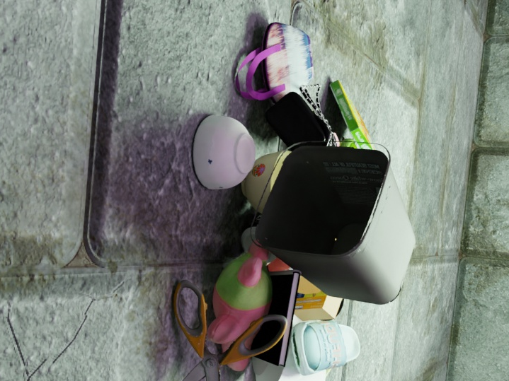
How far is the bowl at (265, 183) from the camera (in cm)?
110.0
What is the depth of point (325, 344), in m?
1.275
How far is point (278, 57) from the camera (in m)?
1.060
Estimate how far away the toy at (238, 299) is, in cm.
106.3
